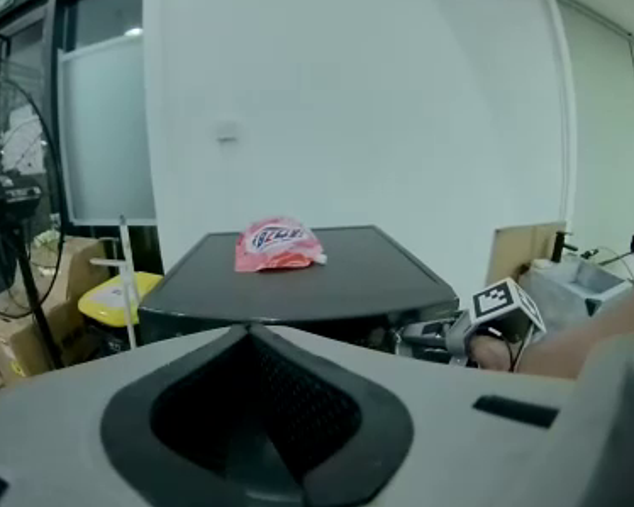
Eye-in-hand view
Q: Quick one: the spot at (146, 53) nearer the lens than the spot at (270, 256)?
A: nope
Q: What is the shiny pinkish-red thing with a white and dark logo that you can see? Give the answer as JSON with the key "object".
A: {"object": "plastic pouch"}
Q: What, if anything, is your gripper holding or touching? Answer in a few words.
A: Nothing.
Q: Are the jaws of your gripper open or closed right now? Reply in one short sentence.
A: The jaws of my gripper look closed.
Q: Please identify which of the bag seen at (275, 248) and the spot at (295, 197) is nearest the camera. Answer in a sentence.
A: Between the bag seen at (275, 248) and the spot at (295, 197), the lens is nearest to the bag seen at (275, 248).
